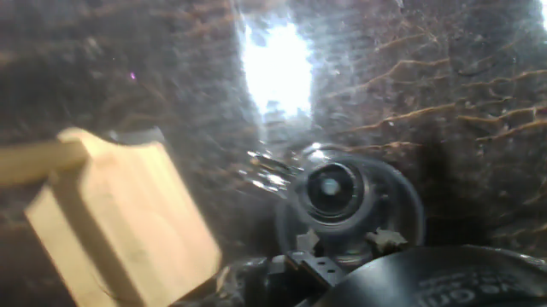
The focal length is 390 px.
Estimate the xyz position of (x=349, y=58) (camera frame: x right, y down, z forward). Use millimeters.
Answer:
(64, -90, 357)

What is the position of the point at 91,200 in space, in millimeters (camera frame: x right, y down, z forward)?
(-183, 44, 378)

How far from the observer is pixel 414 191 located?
369 millimetres

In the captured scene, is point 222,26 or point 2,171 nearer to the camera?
point 2,171

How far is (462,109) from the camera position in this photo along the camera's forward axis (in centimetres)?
35.9

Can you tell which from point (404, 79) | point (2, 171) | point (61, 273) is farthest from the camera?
point (61, 273)

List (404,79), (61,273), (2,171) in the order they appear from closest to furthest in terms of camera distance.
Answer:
(2,171), (404,79), (61,273)

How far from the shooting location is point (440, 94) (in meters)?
0.36

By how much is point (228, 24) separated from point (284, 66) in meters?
0.06

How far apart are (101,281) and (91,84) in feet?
0.63

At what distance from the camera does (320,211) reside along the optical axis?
0.37 metres

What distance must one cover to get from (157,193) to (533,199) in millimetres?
358

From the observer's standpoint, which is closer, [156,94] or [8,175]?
[8,175]

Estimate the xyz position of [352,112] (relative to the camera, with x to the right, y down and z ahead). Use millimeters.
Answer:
(69, -41, 362)

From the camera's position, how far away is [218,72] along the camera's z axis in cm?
36.2

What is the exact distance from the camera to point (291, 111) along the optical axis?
36.4 cm

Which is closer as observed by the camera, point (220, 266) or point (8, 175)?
point (8, 175)

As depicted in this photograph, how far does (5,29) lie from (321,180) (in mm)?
332

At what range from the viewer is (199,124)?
0.37 metres

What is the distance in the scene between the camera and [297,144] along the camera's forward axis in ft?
1.21

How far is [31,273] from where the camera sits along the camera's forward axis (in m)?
0.38

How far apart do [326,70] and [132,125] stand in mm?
192

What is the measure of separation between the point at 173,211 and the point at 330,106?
7.20 inches
